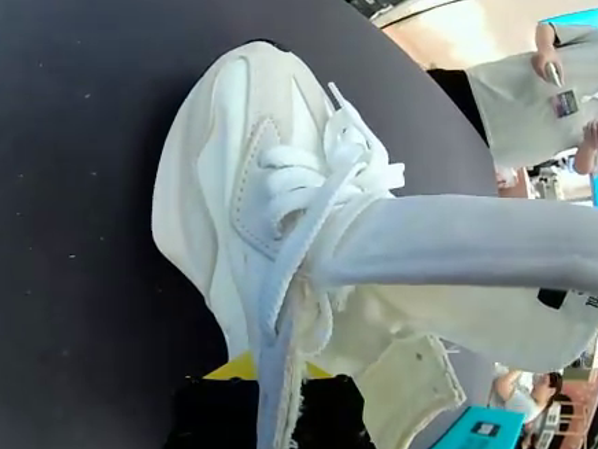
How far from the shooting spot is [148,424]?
4.65 inches

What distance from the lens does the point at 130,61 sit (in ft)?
0.450

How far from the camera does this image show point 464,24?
2.003 meters

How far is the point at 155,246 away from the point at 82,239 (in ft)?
0.132

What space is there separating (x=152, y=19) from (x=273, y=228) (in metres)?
0.179

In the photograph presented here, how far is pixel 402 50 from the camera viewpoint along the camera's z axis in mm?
391

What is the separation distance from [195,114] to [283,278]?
3.54 inches

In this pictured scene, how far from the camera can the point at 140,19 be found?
141mm

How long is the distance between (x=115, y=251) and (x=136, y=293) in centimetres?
2.4

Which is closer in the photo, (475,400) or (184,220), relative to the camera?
(184,220)

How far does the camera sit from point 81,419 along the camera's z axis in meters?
0.094

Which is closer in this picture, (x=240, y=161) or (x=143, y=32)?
(x=240, y=161)

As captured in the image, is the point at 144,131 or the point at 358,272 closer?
the point at 358,272

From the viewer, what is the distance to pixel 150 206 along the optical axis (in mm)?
140

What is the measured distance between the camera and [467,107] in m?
0.750

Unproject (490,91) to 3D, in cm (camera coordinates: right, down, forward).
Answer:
(60.3, -41.4, 68.7)

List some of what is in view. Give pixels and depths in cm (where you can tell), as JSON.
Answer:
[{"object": "tongue", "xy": [493, 245]}, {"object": "shoe", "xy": [246, 176], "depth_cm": 11.0}]

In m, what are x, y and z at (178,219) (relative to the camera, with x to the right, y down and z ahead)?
(-0.055, -0.003, 0.127)
